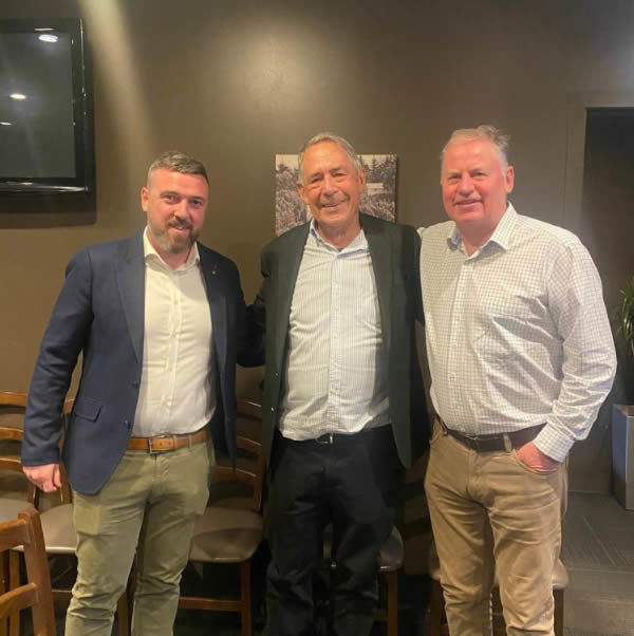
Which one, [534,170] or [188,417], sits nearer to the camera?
[188,417]

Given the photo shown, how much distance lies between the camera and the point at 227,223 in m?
2.43

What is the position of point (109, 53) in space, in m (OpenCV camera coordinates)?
(-0.87, -1.11, 2.39)

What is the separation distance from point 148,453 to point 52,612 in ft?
1.76

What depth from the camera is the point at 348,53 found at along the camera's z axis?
2.30 metres

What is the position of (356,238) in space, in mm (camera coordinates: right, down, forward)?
(131, -264, 1880)

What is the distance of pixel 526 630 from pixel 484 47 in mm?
2080

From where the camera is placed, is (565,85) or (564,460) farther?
(565,85)

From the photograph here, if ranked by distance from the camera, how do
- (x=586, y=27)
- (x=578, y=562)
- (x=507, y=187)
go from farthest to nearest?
(x=578, y=562) → (x=586, y=27) → (x=507, y=187)

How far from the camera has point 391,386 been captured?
1.81 m

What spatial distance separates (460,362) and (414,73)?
1.29m

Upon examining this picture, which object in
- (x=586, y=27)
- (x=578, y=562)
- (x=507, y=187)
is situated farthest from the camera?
(x=578, y=562)

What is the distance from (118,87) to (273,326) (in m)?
1.32

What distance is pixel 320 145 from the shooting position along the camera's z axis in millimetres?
1851

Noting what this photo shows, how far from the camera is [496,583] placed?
1942 millimetres

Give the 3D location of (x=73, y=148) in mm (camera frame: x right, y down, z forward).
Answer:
(-1012, -705, 2357)

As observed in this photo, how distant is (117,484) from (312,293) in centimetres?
84

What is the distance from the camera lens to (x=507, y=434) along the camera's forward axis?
1.63m

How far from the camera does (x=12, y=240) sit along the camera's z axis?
98.7 inches

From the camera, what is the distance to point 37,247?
2.51 metres

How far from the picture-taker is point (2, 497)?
2.65 m

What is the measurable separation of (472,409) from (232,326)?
805 millimetres

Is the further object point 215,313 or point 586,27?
point 586,27
